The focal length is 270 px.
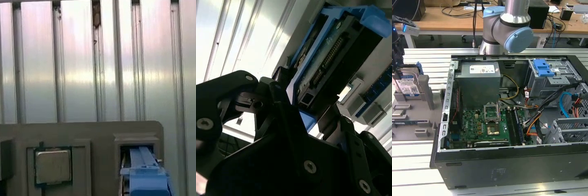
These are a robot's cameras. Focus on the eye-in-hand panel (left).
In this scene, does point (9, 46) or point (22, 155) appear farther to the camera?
point (9, 46)

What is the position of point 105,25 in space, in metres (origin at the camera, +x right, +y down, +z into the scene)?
(0.009, -0.073, 0.280)

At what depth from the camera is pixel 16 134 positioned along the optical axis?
0.900 feet

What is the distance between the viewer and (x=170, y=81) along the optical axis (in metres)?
0.270

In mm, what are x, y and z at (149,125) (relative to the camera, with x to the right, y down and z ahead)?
(51, 27, 263)

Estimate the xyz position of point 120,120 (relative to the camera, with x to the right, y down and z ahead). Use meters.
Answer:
(0.023, 0.022, 0.272)

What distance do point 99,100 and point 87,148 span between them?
0.164ft

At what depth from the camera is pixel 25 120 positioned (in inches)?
11.17

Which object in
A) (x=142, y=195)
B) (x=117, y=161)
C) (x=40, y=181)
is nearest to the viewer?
(x=142, y=195)

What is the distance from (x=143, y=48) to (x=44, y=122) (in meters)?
0.124

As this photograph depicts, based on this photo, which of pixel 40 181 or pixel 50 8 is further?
pixel 50 8

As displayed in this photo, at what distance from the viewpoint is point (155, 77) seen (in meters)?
0.271

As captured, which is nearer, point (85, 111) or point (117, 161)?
point (117, 161)

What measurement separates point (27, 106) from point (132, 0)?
0.498ft

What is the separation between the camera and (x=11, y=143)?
10.72 inches

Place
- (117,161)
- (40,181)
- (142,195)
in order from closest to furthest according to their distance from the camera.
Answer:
(142,195), (117,161), (40,181)

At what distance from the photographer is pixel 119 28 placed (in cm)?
27.9

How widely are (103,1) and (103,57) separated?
2.21 inches

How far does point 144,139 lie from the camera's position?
23.0 cm

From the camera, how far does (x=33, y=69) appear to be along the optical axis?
285 millimetres

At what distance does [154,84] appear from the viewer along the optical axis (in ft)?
0.889

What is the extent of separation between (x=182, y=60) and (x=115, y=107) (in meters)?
0.083

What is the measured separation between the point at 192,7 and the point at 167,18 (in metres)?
0.028
